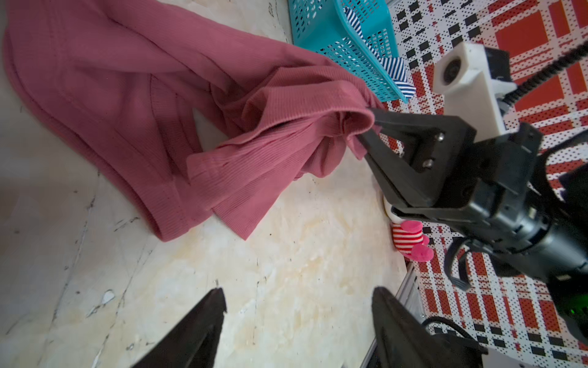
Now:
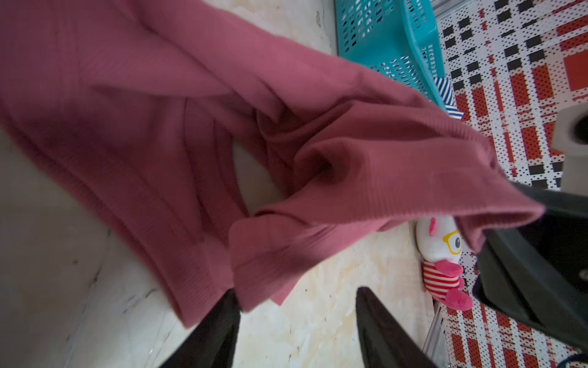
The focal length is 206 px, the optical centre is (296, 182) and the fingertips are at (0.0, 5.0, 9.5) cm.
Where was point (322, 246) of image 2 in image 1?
[252, 162]
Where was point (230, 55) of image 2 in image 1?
[177, 40]
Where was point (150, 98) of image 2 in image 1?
[122, 77]
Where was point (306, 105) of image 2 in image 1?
[245, 75]
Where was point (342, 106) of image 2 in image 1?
[273, 73]
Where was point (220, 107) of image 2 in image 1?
[180, 84]
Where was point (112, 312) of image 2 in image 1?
[106, 229]
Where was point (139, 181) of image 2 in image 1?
[117, 135]
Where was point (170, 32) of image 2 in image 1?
[130, 23]
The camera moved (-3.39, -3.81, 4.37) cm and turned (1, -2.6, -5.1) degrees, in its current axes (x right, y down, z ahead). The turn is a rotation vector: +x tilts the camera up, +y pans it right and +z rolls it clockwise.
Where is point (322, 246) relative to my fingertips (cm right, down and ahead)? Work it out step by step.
In image 1: (252, 162)
Lens distortion: small
Corrected for the turn = (252, 162) rotated by (-1, 2.6, 5.1) degrees = (264, 162)
Parallax in y = 162 - 246 = -84 px
Pixels from centre = 162 - 182 = -20 px
Depth = (focal length × move down - pixels from centre × move ahead) / parallax = (206 × (-3.81) - (-20) × 4.37) / (-84) = (-784.86 - (-87.4)) / (-84) = -697.46 / (-84) = 8.3 cm
Right of the camera ≈ 1.1 cm
Down from the camera ≈ 2.4 cm
Offset = (right, down, depth) - fingertips = (1.1, 2.4, 8.3) - (0.0, 5.0, 9.5) = (1.1, -2.6, -1.2) cm
Between the fingers? no
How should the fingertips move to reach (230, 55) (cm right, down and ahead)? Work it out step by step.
In image 1: (177, 40)
Lens distortion: small
Corrected for the turn = (177, 40) rotated by (-1, 2.6, 5.1) degrees = (203, 39)
Parallax in x = 203 - 230 = -27 px
Pixels from centre = 203 - 296 = -93 px
Depth = (focal length × move right - pixels from centre × move ahead) / parallax = (206 × (-3.39) - (-93) × 4.37) / (-27) = (-698.34 - (-406.41)) / (-27) = -291.93 / (-27) = 10.8 cm
Right of the camera ≈ -3.5 cm
Down from the camera ≈ -6.2 cm
Offset = (right, down, depth) - fingertips = (-3.5, -6.2, 10.8) - (0.0, 5.0, 9.5) = (-3.5, -11.2, 1.3) cm
Between the fingers? no
